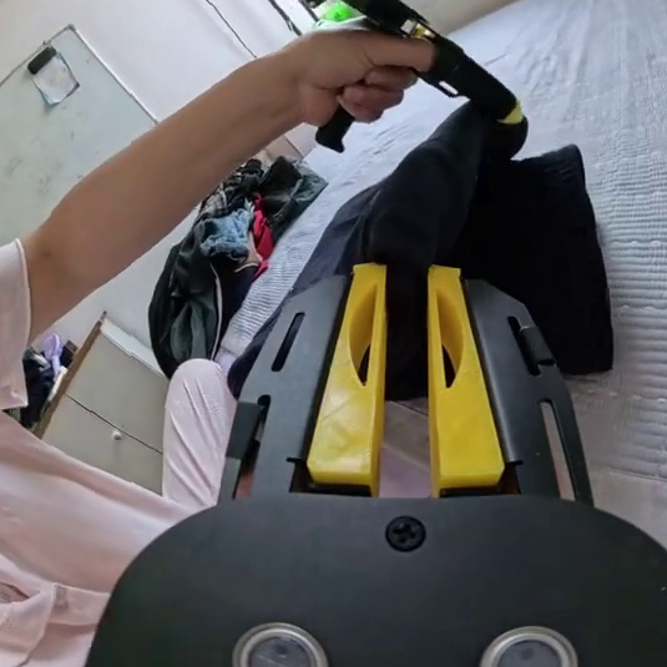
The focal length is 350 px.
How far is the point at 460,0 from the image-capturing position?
4.620 ft

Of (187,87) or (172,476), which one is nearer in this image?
(172,476)

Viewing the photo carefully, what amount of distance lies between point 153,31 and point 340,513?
2.626 metres

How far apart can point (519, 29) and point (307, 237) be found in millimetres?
1101

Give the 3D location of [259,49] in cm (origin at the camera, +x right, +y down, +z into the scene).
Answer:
(-62.4, -188.6, 190.3)

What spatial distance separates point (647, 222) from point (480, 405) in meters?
0.311

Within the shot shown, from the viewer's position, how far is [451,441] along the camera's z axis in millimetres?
67

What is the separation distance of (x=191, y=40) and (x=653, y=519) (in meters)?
2.725

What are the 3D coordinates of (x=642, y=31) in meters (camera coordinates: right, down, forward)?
(0.599, -0.590, 0.328)

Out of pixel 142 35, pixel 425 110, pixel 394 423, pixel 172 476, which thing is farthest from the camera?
pixel 142 35

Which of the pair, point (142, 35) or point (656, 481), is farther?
point (142, 35)

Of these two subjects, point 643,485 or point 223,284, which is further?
point 223,284

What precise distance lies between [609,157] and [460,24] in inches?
86.52

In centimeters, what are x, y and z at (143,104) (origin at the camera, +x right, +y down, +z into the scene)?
(-120.9, -125.0, 166.8)

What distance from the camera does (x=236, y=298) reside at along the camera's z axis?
0.903 meters

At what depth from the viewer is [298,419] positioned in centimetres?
7.6

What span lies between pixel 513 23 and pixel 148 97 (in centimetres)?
201.8

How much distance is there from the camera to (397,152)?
2.626 feet

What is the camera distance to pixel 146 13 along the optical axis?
1.469m

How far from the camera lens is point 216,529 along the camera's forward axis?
0.055 m

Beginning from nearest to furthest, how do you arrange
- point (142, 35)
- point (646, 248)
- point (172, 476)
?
point (646, 248)
point (172, 476)
point (142, 35)

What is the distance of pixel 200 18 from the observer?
1648mm

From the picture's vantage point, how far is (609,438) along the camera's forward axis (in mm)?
181
